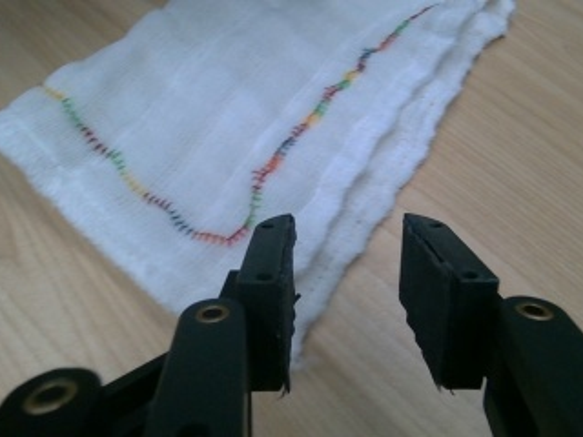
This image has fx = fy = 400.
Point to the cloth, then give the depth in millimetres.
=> x=385, y=182, 172 millimeters
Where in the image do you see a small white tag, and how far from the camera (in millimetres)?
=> I don't see a small white tag.
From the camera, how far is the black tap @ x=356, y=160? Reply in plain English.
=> I don't see a black tap.
